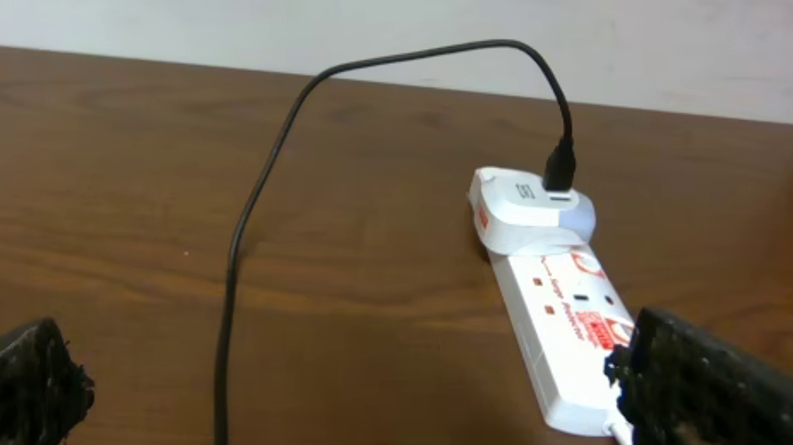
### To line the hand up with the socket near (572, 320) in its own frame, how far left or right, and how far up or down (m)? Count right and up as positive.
0.128, -0.131

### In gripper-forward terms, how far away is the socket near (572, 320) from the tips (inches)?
6.6

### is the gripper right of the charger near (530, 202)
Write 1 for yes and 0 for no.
0

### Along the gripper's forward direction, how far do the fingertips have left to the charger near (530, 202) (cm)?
22.5

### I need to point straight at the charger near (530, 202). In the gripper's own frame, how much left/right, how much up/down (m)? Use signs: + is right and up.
0.116, -0.090

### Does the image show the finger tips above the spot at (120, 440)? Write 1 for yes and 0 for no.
1

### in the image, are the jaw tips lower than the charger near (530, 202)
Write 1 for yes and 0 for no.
1

